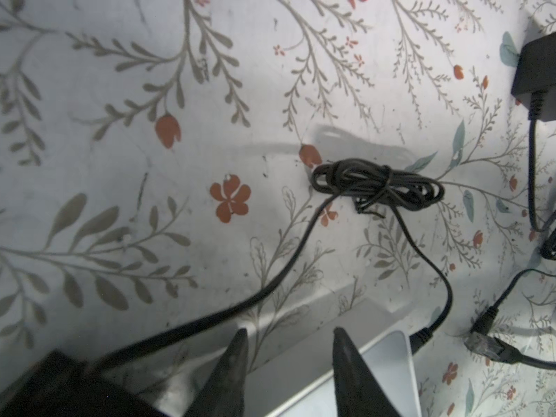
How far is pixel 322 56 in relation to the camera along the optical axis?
10.2 cm

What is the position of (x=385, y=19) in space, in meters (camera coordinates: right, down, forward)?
(0.053, -0.086, 0.112)

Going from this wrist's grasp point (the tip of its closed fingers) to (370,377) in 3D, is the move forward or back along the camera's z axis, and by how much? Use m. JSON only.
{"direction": "back", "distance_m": 0.027}

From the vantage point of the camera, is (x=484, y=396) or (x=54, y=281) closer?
(x=54, y=281)

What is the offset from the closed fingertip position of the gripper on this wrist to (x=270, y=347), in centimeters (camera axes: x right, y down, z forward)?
(-0.7, 0.9, 1.5)

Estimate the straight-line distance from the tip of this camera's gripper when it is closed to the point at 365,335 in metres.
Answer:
0.037

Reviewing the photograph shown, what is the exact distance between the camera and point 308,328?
0.378 feet

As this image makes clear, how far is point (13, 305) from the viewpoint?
76mm

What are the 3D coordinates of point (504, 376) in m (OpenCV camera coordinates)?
(0.200, 0.138, 0.196)

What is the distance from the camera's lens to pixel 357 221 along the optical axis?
0.119 m

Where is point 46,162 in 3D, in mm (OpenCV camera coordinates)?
(-70, -13, 75)

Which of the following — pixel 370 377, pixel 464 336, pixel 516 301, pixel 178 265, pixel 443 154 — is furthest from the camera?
pixel 516 301

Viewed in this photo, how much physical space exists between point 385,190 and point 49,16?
13.0 cm

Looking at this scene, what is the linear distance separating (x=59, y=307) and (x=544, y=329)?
36.6cm

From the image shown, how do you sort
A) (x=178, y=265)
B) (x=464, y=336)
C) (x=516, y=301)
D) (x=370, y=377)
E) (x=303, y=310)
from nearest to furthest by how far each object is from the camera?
(x=370, y=377), (x=178, y=265), (x=303, y=310), (x=464, y=336), (x=516, y=301)

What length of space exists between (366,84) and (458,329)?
171mm

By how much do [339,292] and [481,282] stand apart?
0.128 meters

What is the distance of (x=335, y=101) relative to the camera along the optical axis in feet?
0.351

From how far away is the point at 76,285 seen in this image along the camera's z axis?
81 millimetres

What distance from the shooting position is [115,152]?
80mm

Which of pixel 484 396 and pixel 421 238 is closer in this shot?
pixel 421 238

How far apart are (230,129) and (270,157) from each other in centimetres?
1.9

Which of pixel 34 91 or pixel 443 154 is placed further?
pixel 443 154

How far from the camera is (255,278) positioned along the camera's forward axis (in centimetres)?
10.3

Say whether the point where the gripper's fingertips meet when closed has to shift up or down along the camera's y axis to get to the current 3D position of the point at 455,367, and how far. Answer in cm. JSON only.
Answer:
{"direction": "down", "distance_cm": 5.9}

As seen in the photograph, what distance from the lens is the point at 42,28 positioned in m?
0.071

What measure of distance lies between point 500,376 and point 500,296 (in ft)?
0.243
